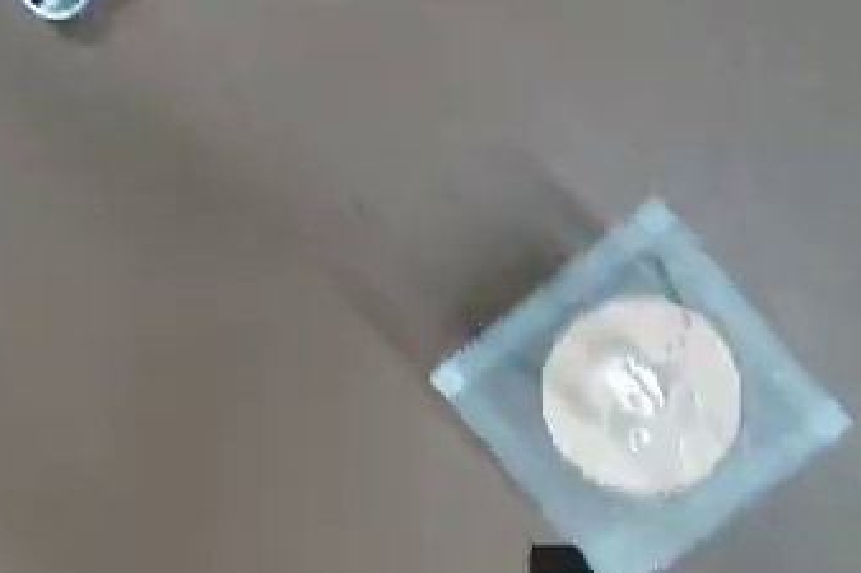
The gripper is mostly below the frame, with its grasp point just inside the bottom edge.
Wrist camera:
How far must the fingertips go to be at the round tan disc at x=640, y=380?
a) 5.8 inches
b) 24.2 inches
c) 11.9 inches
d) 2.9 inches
c) 11.9 inches
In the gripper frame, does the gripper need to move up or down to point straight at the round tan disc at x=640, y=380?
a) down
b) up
a) down
